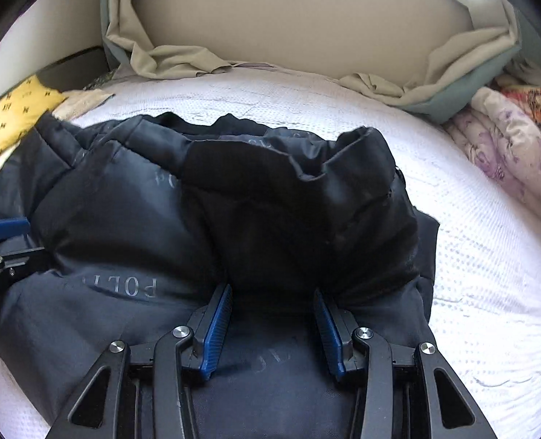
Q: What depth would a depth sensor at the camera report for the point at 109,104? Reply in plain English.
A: Its depth is about 17 inches.
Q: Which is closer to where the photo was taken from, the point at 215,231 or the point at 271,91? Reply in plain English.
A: The point at 215,231.
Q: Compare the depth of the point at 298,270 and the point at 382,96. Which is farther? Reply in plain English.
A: The point at 382,96, I'd say.
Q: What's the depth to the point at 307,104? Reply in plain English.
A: 15 inches or so.
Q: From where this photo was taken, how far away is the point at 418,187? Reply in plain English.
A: Depth: 8 inches.
